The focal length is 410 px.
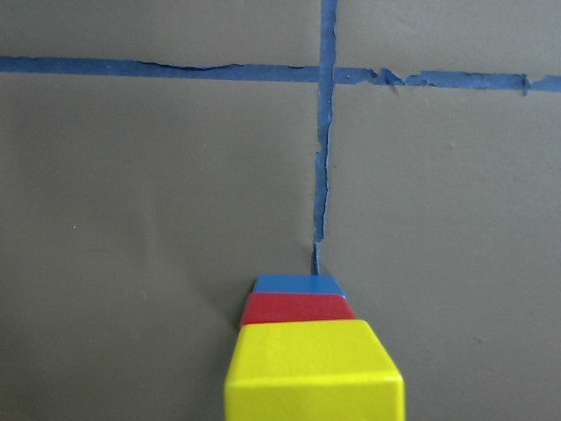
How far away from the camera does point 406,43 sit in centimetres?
25.2

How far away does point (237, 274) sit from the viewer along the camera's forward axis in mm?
260

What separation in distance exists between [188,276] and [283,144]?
0.103m

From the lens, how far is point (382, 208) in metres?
0.258

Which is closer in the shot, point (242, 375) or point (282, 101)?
point (242, 375)

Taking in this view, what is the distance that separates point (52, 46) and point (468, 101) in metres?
0.260

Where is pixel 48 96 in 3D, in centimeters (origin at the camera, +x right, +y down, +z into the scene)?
(-14.4, -7.2, 25.2)

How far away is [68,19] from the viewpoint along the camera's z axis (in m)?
0.249

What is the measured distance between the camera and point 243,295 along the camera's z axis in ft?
0.855

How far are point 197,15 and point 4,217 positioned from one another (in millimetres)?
175

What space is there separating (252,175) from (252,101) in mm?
46

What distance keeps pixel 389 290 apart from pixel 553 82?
167 millimetres

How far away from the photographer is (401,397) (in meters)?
0.128

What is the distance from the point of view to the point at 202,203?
25.7 centimetres

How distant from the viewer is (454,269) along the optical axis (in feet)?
0.857

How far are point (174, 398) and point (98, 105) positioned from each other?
192 millimetres

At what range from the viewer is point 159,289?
0.260 meters

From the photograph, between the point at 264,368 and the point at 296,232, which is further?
the point at 296,232

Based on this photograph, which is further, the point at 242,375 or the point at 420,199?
the point at 420,199

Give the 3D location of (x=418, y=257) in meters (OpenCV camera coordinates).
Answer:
(0.088, 0.028, 0.260)

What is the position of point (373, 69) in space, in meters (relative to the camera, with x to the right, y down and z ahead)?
(0.058, -0.089, 0.253)
